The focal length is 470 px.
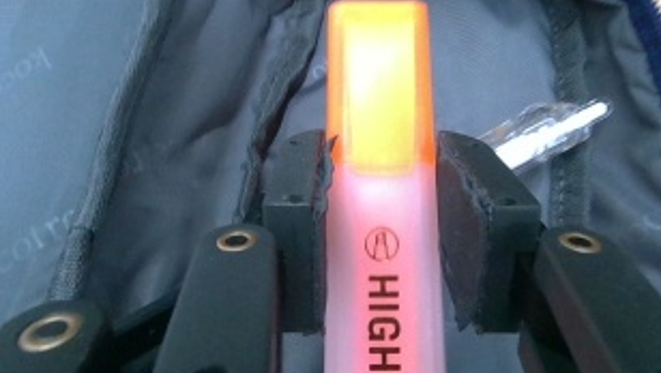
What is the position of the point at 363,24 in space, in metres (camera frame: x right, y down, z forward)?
(0.008, -0.040, 0.113)

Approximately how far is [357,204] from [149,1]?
0.079 metres

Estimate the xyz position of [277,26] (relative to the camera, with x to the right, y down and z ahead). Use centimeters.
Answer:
(-1.8, -5.5, 16.0)

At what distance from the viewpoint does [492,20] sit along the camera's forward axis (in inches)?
5.96

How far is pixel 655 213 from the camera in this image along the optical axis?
0.399ft

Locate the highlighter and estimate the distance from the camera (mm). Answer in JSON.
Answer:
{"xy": [378, 200], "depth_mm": 98}

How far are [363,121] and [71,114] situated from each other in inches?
2.95

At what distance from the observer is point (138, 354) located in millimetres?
68

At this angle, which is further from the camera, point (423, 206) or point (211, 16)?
point (211, 16)

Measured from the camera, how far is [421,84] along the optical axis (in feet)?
0.356

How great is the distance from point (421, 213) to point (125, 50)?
0.285ft

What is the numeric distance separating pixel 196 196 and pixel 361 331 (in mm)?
69

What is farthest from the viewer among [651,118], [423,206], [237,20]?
[237,20]

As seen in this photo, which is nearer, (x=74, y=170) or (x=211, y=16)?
(x=74, y=170)

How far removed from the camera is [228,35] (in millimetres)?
144

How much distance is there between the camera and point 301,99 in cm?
15.2

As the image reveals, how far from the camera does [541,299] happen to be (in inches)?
2.84

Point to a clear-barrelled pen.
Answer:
(548, 125)

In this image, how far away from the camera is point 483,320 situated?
0.082 m
